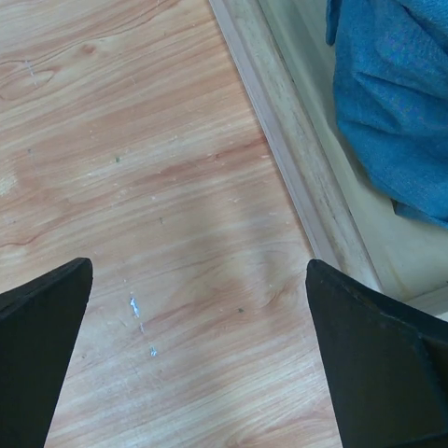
Q1. With a tolerance of 4.6 centimetres, is the gripper pointed at the blue cloth at (424, 77)? Answer yes or no.
A1. No.

Q2. Depth of the blue cloth at (424, 77) from the viewer?
A2. 16.3 centimetres.

